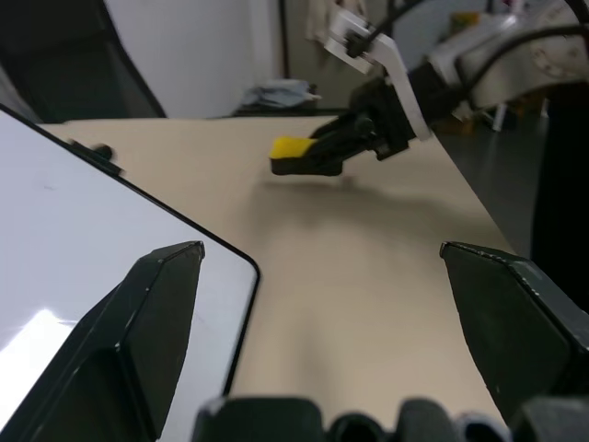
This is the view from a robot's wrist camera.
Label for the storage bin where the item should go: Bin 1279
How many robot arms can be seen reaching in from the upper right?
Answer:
One
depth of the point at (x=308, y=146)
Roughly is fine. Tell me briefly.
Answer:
The depth is 32cm.
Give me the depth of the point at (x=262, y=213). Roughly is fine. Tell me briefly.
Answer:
That's 34cm.
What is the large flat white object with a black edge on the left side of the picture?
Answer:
A whiteboard
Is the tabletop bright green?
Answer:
No
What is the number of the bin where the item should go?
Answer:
1279
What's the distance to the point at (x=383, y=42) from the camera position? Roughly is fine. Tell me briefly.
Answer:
It's about 25cm away.
